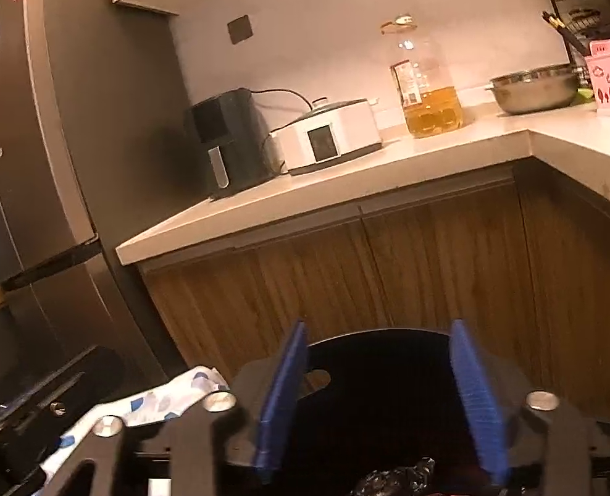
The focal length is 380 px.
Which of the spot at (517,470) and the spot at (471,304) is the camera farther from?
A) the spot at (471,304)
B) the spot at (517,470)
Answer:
A
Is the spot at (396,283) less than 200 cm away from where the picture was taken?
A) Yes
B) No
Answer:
A
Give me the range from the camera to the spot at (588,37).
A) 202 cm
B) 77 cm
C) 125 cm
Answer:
B
